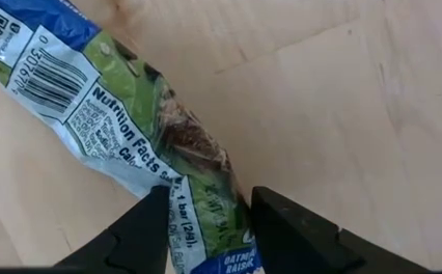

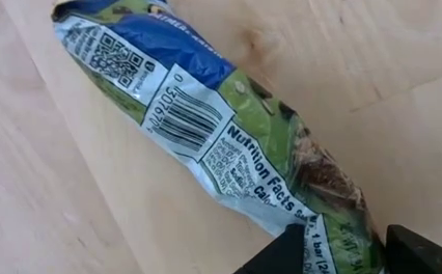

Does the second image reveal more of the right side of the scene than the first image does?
No.
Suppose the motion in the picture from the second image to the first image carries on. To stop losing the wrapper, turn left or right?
Left.
